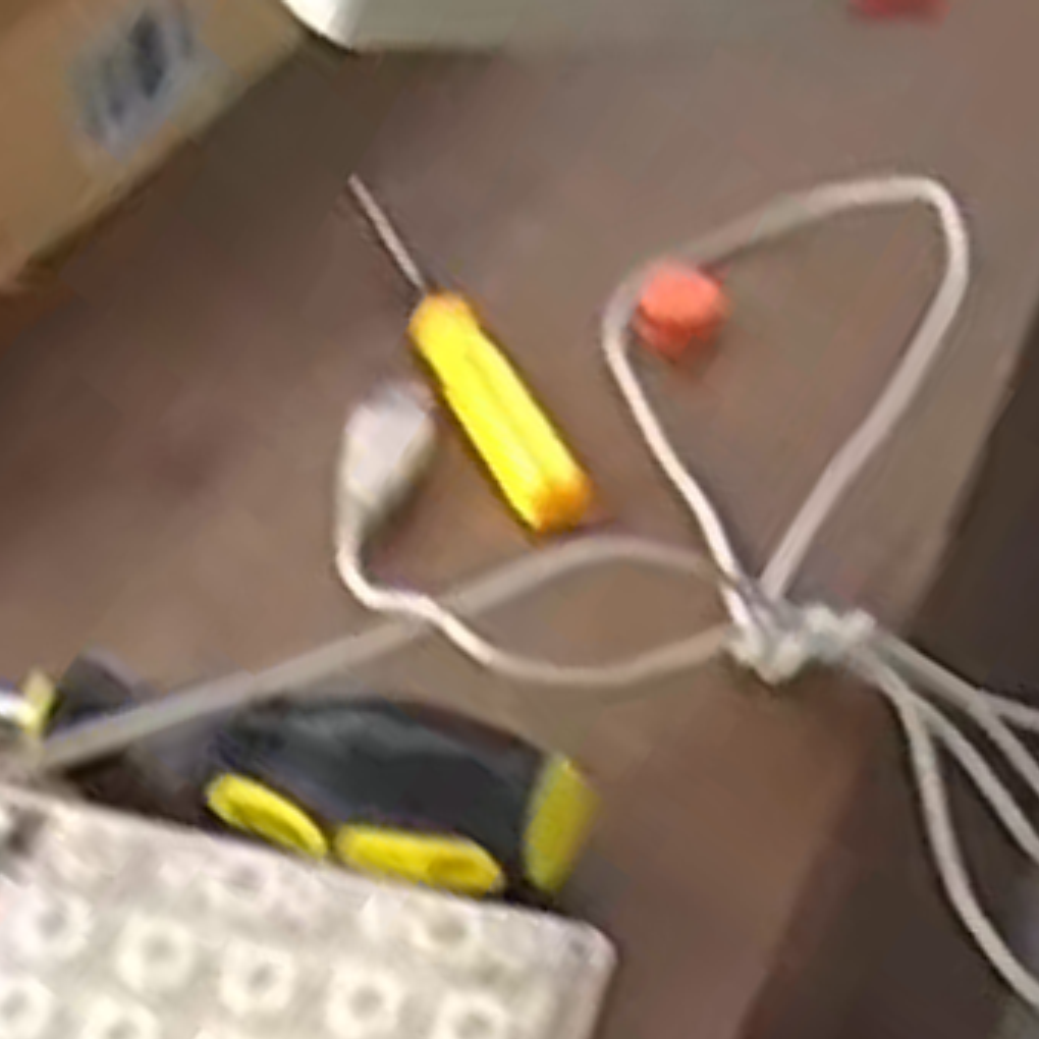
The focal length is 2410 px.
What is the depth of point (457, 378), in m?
0.548
